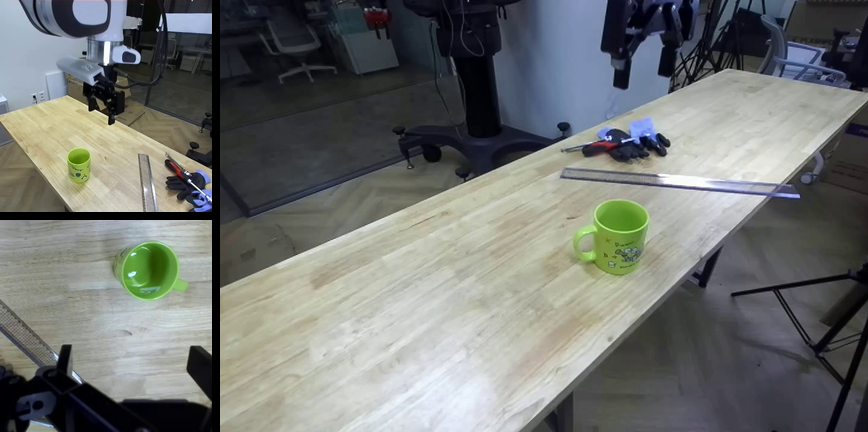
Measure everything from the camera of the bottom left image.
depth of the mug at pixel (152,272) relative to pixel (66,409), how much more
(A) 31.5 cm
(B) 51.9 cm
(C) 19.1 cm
(A) 31.5 cm
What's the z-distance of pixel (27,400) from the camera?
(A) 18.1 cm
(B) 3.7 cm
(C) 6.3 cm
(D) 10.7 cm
(D) 10.7 cm
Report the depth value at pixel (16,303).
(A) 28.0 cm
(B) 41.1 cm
(B) 41.1 cm
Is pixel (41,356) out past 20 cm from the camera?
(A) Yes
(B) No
(A) Yes
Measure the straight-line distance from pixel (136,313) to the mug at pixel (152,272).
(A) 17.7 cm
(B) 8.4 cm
(B) 8.4 cm
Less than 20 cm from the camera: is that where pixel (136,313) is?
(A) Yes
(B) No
(B) No
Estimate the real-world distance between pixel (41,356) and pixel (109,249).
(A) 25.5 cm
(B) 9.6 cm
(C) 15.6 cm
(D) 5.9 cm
(A) 25.5 cm
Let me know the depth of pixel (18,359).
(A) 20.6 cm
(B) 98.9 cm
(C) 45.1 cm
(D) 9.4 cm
(C) 45.1 cm
